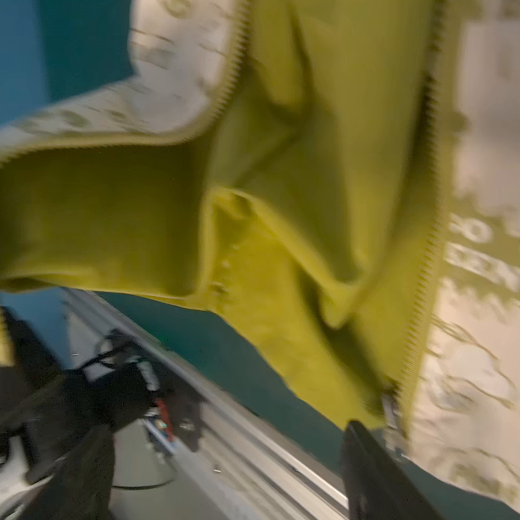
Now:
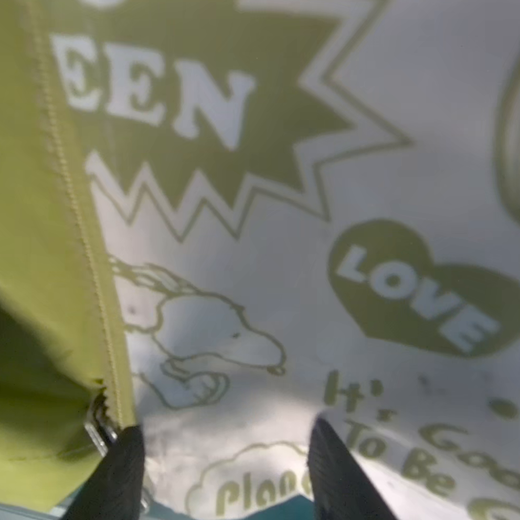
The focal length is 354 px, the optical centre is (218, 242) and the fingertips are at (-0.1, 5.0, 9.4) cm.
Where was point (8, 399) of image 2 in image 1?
[352, 369]
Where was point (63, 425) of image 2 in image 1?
[369, 394]
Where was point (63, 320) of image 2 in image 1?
[382, 340]
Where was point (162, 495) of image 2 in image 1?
[414, 456]
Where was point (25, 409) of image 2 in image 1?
[357, 378]
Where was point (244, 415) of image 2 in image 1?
[481, 427]
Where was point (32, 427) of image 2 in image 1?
[358, 387]
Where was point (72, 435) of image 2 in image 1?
[372, 401]
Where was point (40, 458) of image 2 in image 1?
[358, 403]
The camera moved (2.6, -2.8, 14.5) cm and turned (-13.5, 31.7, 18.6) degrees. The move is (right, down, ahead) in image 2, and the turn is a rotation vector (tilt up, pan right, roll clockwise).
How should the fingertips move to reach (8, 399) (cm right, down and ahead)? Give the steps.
Same point in image 1: (352, 369)
Lens distortion: small
Corrected for the turn = (352, 369) rotated by (13.5, -31.7, -18.6) degrees = (167, 262)
Disparity in x = 167 - 8 = 159 px
Pixels from centre = 167 - 218 = -51 px
Depth = (focal length × move right - pixels from centre × move ahead) / disparity = (354 × 2.6 - (-51) × 14.5) / 159 = (920.4 - (-739.5)) / 159 = 1659.9 / 159 = 10.4 cm
Right of the camera ≈ -6.2 cm
Down from the camera ≈ 4.4 cm
Offset = (right, down, depth) - fingertips = (-6.2, 4.4, 10.4) - (-0.1, 5.0, 9.4) = (-6.1, -0.6, 1.0) cm
Would the fingertips close on that exact spot? no
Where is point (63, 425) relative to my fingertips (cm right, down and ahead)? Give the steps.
Same point in image 1: (369, 394)
Lens distortion: small
Corrected for the turn = (369, 394) rotated by (13.5, -31.7, -18.6) degrees = (186, 276)
Disparity in y = 276 - 425 = -149 px
Pixels from centre = 276 - 242 = 34 px
Depth = (focal length × move down - pixels from centre × move ahead) / disparity = (354 × (-2.8) - 34 × 14.5) / (-149) = (-991.2 - 493) / (-149) = -1484.2 / (-149) = 10.0 cm
Right of the camera ≈ -4.4 cm
Down from the camera ≈ 4.8 cm
Offset = (right, down, depth) - fingertips = (-4.4, 4.8, 10.0) - (-0.1, 5.0, 9.4) = (-4.3, -0.2, 0.6) cm
Would the fingertips close on that exact spot? maybe
